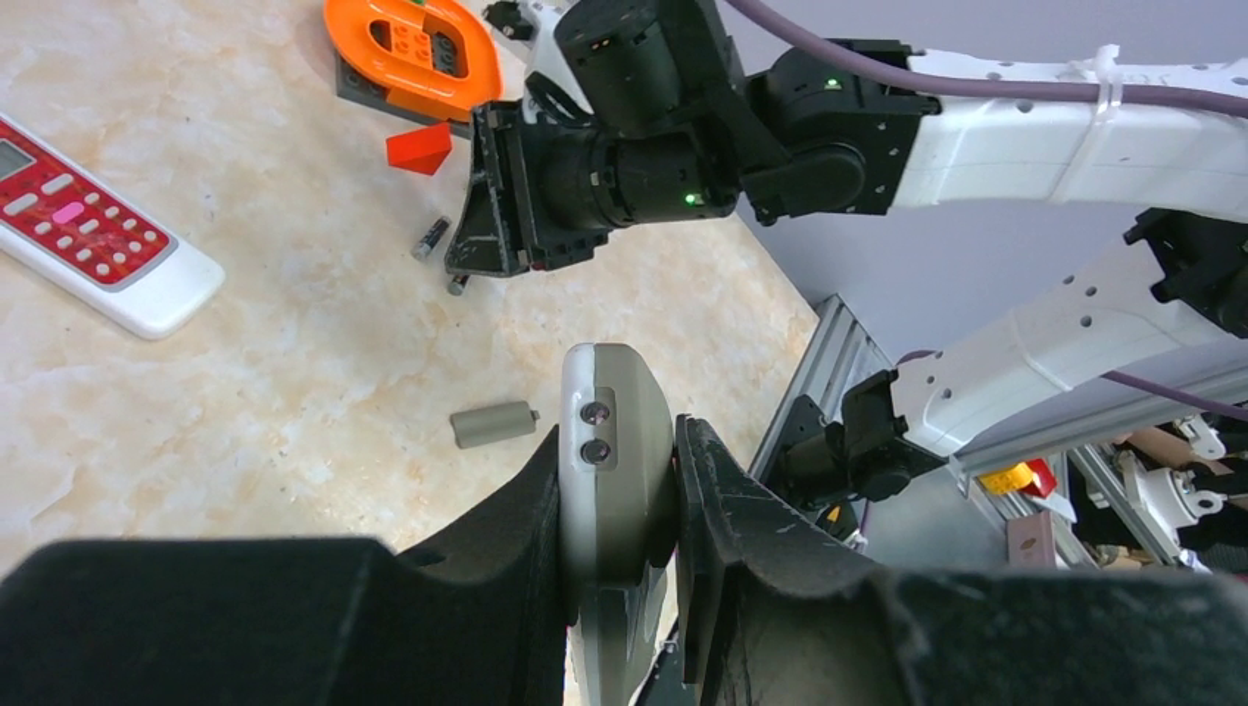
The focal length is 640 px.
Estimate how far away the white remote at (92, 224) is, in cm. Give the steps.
Actual span ≈ 5.4 cm
Edges: (53, 281), (114, 194)
Span in pixels = sqrt((114 - 53)^2 + (281 - 194)^2) = 106 px
Distance = focal length * actual span / span in pixels = 640 * 5.4 / 106 = 32.6 cm
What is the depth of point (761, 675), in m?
0.07
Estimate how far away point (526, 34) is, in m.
0.35
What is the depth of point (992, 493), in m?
0.89
